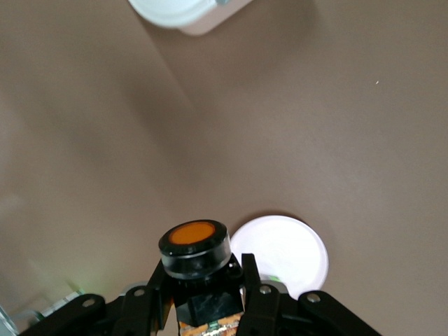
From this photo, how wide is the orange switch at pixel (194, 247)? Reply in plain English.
The orange switch at pixel (194, 247) measures 3.2cm across.
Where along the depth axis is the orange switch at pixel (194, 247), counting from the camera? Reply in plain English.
The orange switch at pixel (194, 247) is at a depth of 12.2cm.
